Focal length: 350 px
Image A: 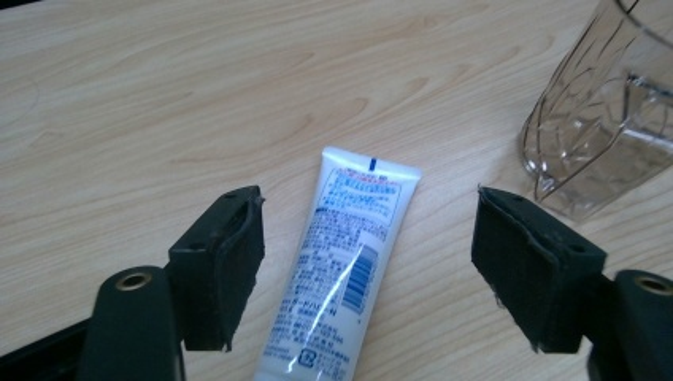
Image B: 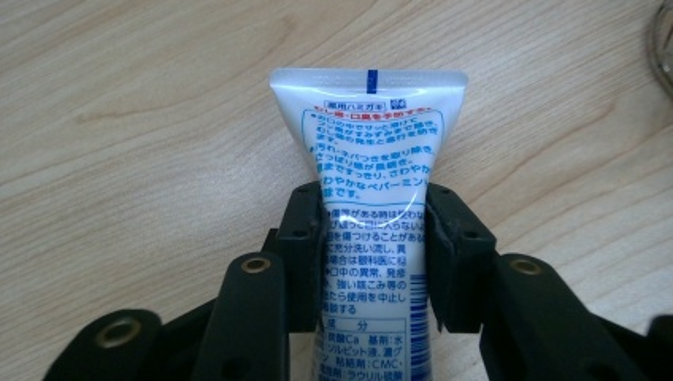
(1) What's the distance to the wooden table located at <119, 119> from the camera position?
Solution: 14.1 cm
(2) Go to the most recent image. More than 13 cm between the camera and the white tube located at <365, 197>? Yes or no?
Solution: No
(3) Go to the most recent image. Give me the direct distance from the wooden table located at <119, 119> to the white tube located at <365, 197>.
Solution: 11.5 cm
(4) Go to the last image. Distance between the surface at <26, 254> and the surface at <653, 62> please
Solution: 25.1 cm
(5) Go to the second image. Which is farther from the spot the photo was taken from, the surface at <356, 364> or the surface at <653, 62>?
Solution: The surface at <653, 62>
